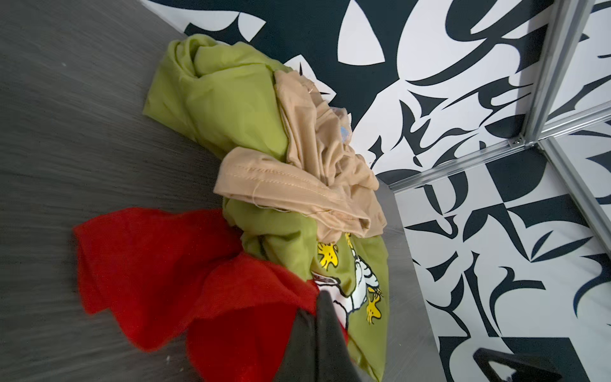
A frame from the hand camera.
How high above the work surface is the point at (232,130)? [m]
0.07

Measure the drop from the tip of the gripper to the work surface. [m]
0.12

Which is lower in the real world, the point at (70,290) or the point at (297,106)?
point at (70,290)

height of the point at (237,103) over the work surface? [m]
0.08

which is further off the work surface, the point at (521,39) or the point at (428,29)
point at (521,39)

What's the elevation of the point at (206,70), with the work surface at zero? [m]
0.07

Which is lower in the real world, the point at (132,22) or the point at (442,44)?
point at (132,22)

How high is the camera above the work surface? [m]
0.19

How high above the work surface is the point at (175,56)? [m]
0.05

